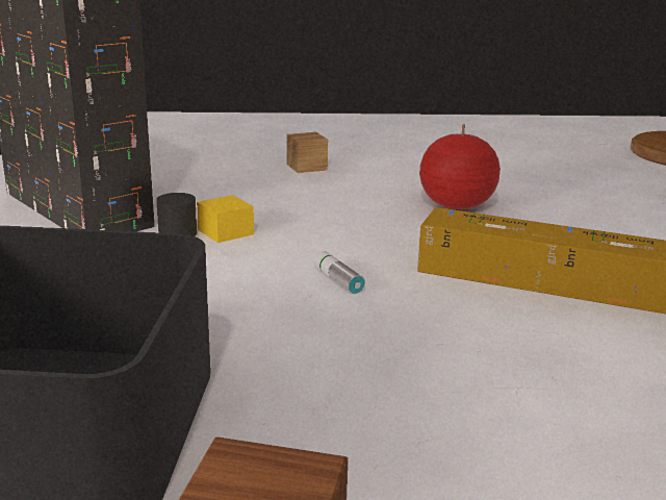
I need to know: is the cap located at (177, 214) over 1 metre from the camera?

Nope.

the depth at the spot at pixel (138, 200) (metres)?

Roughly 0.654 metres.

Please tell me whether the spot at pixel (369, 258) or the spot at pixel (202, 388) is farther from the camera.

The spot at pixel (369, 258).

The block located at (225, 218) from the box located at (563, 260), distance (metres)?

Roughly 0.263 metres.

what is distance of the box located at (563, 260) to the camera
Answer in metres.

Roughly 0.557 metres.

distance camera the spot at pixel (31, 220)
Answer in metres.

Roughly 0.681 metres.

Looking at this photo, would you say the spot at pixel (106, 224) is nearer to the camera than the spot at pixel (290, 496)?

Nope.

